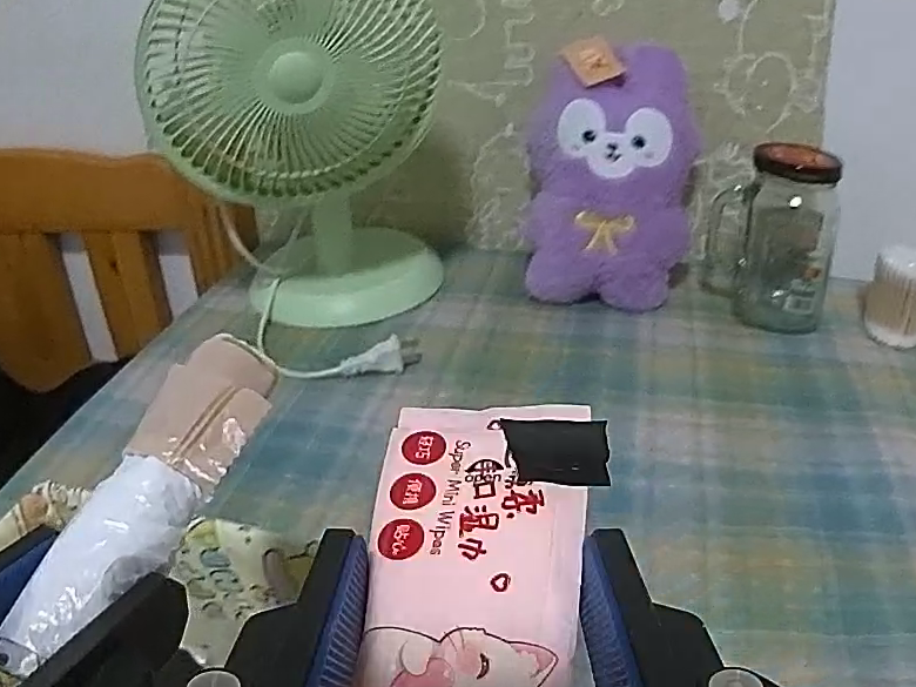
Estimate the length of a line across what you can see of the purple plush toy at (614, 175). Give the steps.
Real size ≈ 12.6 cm
Opposite edges: (532, 171), (687, 179)
Apparent size = √((687 - 532)² + (179 - 171)²) = 155 px
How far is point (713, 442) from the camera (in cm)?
43.2
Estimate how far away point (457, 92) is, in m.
0.623
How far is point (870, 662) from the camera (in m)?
0.284
